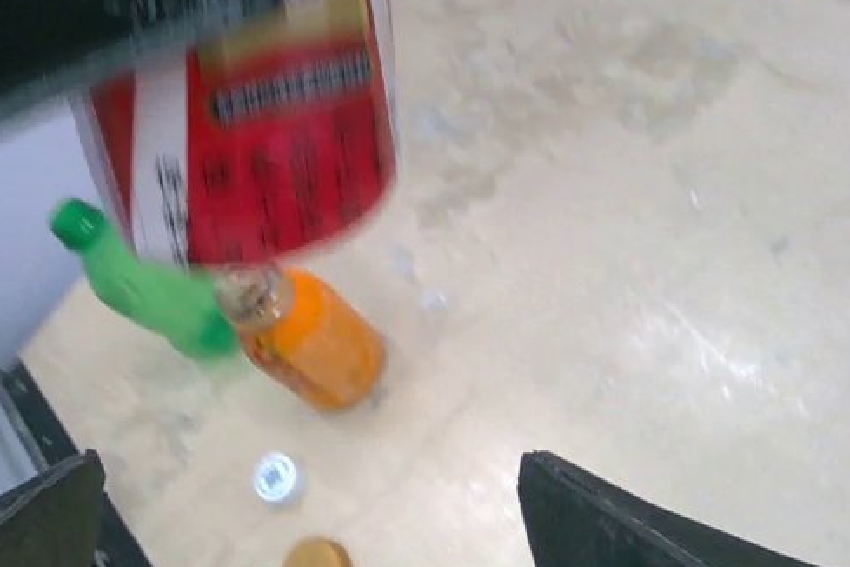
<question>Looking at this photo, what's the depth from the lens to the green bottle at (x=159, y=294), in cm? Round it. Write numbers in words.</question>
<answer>Forty-eight centimetres</answer>
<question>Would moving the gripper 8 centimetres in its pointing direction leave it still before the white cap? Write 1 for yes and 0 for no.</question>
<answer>1</answer>
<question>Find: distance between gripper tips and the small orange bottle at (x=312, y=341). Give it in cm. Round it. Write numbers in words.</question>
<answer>Twenty-seven centimetres</answer>
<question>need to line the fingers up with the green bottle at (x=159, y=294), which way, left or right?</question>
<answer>Left</answer>
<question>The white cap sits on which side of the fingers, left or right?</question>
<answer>Left</answer>
